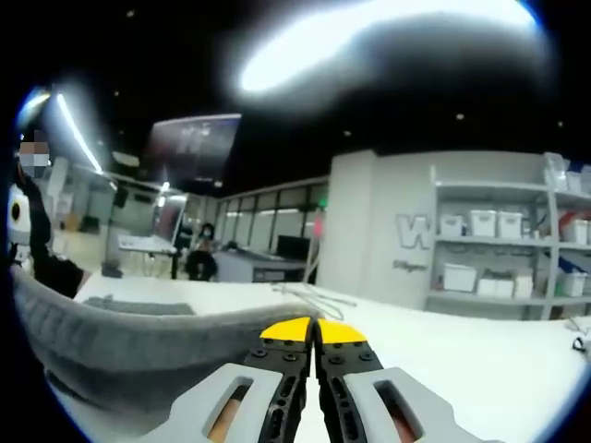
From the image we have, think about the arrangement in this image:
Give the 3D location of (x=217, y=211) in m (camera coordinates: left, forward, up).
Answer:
(2.623, 5.269, 0.531)

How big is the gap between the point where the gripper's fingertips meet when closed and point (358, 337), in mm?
45

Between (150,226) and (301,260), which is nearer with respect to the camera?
(301,260)

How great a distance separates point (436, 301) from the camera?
1.86 meters

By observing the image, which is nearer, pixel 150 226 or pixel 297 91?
pixel 297 91

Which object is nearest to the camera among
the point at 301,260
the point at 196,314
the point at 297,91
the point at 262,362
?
the point at 262,362

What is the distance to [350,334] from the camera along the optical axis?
88 millimetres

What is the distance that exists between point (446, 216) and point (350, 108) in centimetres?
173.5

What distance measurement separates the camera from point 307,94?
1987 mm

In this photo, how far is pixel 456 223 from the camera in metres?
1.61

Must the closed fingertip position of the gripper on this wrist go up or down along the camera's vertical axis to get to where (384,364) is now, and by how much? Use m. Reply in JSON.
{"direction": "down", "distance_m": 0.231}

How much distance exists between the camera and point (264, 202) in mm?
5009

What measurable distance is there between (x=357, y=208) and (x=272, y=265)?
141.2cm

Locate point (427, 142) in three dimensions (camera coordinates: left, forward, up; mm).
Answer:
(-1727, 2250, 1267)

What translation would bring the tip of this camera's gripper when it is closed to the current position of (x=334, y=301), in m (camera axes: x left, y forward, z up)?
(-0.115, 0.738, -0.277)

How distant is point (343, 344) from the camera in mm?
79

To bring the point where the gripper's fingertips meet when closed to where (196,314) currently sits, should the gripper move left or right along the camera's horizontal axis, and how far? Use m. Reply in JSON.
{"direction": "left", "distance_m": 0.313}

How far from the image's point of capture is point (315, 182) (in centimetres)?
394.6

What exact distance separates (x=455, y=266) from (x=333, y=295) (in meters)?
1.54

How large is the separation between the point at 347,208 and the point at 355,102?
1.49m

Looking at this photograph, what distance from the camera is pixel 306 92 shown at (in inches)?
76.94

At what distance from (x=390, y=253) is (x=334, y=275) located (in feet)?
2.77

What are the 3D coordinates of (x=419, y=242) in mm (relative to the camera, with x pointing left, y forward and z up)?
(-1454, 2252, -159)

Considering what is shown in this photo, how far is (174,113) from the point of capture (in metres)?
2.27

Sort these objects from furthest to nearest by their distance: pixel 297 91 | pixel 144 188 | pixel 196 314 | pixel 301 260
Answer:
pixel 144 188, pixel 301 260, pixel 297 91, pixel 196 314

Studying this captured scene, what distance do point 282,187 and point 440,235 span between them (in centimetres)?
374.5

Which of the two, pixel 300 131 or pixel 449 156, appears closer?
pixel 449 156
